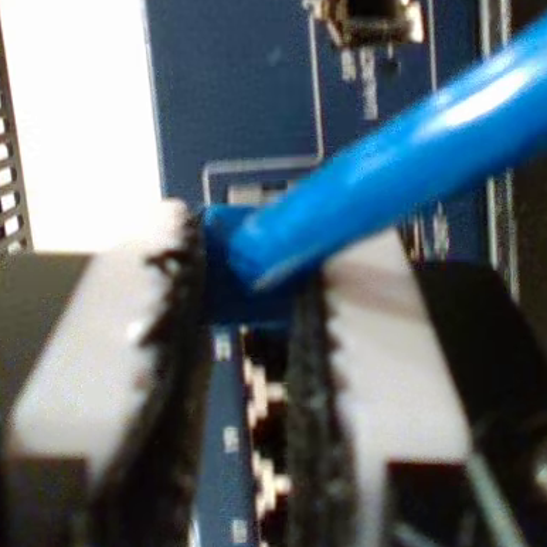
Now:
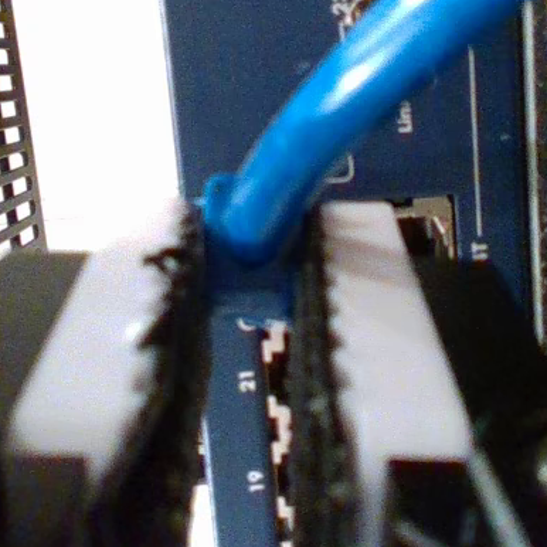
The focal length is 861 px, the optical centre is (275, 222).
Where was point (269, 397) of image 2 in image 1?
[245, 363]
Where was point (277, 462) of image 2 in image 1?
[252, 424]
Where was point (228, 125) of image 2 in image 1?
[207, 110]
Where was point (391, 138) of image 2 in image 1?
[358, 122]
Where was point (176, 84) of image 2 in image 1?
[157, 72]
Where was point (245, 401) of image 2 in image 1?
[224, 369]
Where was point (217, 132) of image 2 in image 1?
[196, 117]
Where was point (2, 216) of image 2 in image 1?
out of view
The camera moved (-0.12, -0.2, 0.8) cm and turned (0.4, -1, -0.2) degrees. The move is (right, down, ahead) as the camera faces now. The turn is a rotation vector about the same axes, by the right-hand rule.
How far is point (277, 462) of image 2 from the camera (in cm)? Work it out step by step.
In image 1: (252, 424)
Lens distortion: small
Corrected for the turn = (252, 424) rotated by (-0.4, 1, 0.2) degrees = (266, 430)
Parallax in y = 430 - 462 = -32 px
Pixels from centre = 430 - 222 = 208 px
Depth = (focal length * move down - pixels from centre * move ahead) / parallax = (861 * (-0.2) - 208 * 0.8) / (-32) = (-172.2 - 166.4) / (-32) = -338.6 / (-32) = 10.6 cm
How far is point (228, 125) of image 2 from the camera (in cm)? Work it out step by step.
In image 1: (207, 110)
Lens distortion: small
Corrected for the turn = (207, 110) rotated by (-0.4, 1, 0.2) degrees = (223, 116)
Parallax in y = 116 - 125 = -9 px, too small to triangulate
Depth by eye ≈ 10.7 cm
